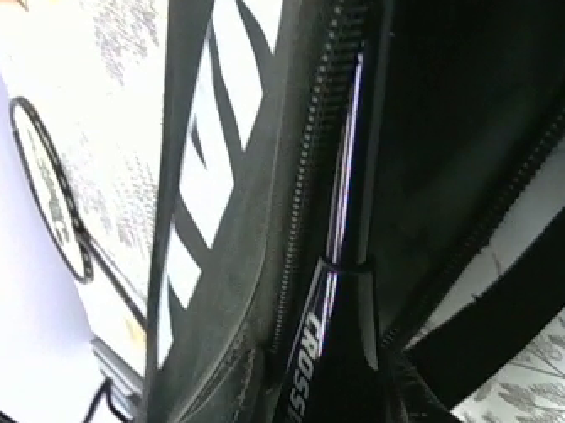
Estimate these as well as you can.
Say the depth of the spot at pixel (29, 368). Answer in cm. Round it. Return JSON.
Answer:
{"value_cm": 87}
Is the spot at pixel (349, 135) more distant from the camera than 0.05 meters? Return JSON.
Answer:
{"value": true}
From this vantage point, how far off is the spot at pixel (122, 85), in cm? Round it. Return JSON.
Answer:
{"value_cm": 39}
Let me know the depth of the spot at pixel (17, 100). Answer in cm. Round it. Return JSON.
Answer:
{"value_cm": 72}
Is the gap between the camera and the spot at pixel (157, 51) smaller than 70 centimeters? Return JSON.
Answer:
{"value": true}
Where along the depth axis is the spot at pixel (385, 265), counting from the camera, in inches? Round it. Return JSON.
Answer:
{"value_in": 6}
